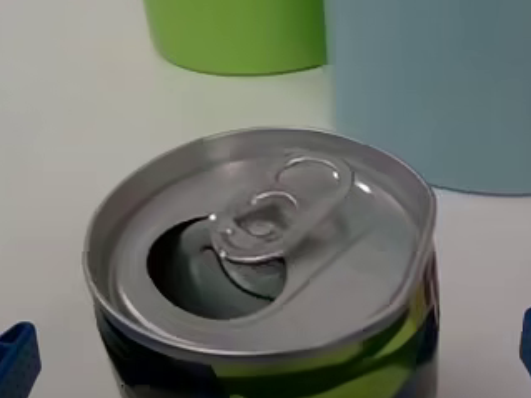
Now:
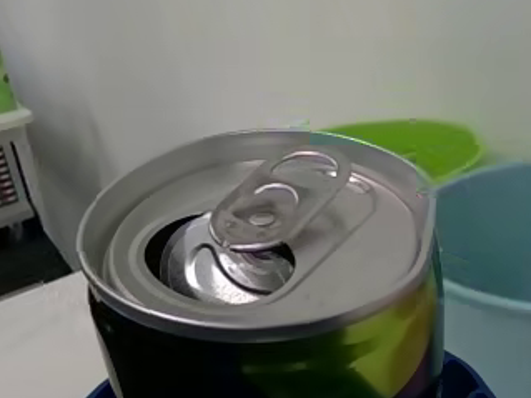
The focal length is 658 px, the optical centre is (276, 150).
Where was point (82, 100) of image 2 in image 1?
out of view
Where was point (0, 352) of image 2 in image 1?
out of view
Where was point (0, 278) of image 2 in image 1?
out of view
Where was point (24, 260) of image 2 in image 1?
out of view
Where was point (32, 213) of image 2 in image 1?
out of view
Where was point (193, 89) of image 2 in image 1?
out of view
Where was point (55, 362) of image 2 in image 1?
out of view
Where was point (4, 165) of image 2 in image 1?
out of view
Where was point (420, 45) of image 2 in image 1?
out of view
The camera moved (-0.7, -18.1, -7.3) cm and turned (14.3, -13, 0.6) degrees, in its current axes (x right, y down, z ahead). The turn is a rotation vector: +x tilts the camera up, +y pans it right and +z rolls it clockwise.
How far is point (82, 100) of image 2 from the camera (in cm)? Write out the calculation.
Match in image 1: out of view, so can't triangulate
Estimated depth ≈ 158.9 cm
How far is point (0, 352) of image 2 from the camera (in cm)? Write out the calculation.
Match in image 1: out of view, so can't triangulate
Estimated depth ≈ 72.0 cm
